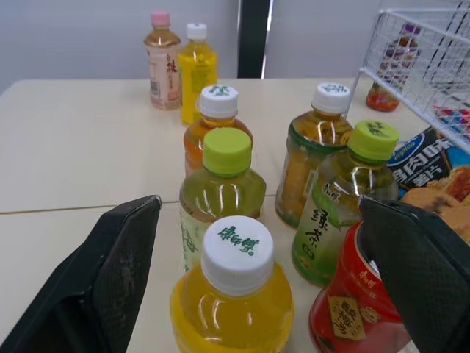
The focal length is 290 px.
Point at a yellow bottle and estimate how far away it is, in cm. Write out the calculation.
Location: (196, 58)
Endpoints: (180, 75), (217, 72)
Apparent size = sqrt((217 - 180)^2 + (75 - 72)^2) = 37 px
Actual size: about 5.5 cm
Depth = focal length * actual size / apparent size = 290 * 5.5 / 37 = 43.1 cm
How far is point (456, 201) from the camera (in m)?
0.15
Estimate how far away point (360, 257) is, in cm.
16.0
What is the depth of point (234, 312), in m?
0.12
